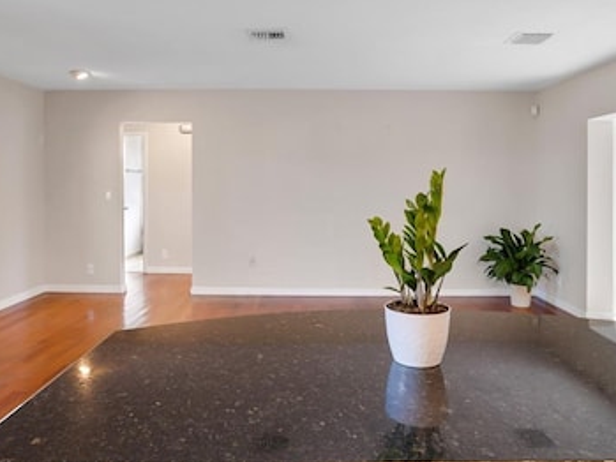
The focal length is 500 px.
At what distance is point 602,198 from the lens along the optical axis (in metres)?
4.92

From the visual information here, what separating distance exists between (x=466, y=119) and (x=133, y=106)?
3979 millimetres

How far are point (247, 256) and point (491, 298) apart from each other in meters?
2.87

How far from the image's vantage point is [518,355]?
147 cm

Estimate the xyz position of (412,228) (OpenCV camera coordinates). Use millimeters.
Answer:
(256, -13, 1279)

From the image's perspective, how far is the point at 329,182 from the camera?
19.5ft

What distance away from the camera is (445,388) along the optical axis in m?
1.22

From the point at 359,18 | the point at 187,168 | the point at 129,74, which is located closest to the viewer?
the point at 359,18

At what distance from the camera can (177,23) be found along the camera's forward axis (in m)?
3.24

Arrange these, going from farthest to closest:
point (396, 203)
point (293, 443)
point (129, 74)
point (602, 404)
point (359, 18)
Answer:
point (396, 203), point (129, 74), point (359, 18), point (602, 404), point (293, 443)

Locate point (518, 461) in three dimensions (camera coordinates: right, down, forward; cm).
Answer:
(34, 37, 91)

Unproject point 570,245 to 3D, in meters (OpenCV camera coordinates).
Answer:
(2.65, 0.12, 5.33)

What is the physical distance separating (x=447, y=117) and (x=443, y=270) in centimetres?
501

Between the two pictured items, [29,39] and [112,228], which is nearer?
[29,39]

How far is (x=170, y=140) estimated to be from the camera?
292 inches

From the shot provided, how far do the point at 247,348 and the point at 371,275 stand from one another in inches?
182

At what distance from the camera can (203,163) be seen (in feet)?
19.2

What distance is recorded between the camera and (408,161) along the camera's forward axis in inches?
235

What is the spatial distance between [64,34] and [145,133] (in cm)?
395

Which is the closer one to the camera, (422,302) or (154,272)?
(422,302)

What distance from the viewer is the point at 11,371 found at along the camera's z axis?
11.9ft

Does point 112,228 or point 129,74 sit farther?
point 112,228

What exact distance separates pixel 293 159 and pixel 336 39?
2353 mm
